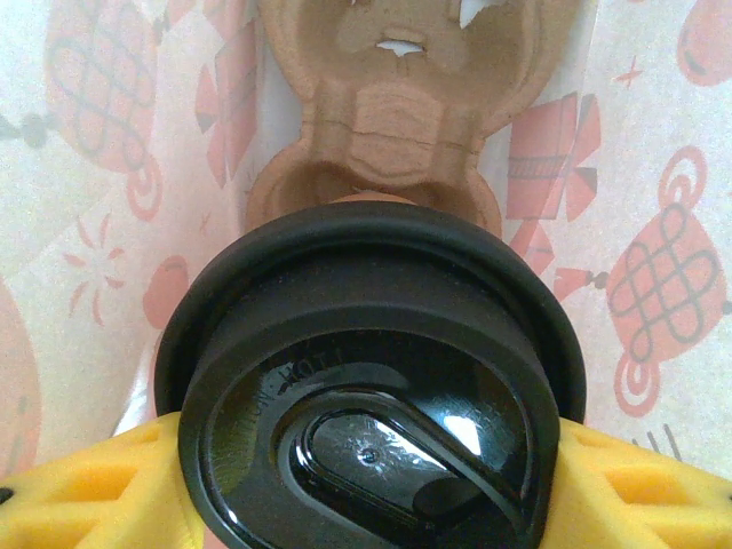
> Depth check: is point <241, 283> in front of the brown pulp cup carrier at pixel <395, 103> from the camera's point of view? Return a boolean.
true
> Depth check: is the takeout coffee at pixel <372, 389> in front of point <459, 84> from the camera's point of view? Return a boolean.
true
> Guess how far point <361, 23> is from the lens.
Estimated at 19.1 cm.
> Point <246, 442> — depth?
I'd say 8.0 cm.
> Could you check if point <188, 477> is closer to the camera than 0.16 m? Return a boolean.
true
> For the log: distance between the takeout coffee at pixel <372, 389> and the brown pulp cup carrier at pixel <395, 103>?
I'd say 14.0 cm.
